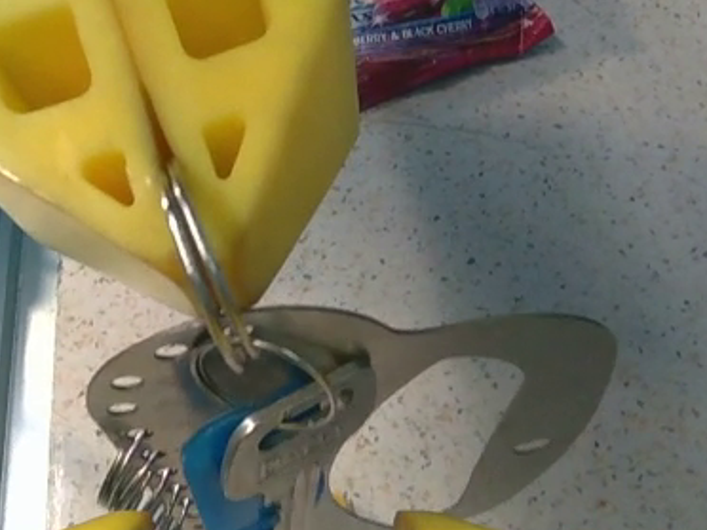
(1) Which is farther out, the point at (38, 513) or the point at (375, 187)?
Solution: the point at (375, 187)
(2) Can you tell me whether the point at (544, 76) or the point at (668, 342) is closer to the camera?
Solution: the point at (668, 342)
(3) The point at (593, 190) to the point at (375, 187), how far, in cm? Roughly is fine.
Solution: ~10 centimeters
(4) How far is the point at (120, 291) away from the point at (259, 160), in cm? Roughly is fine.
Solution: ~27 centimeters
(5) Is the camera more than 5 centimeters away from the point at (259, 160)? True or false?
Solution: true
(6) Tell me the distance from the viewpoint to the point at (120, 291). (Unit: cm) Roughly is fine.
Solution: ~33 centimeters
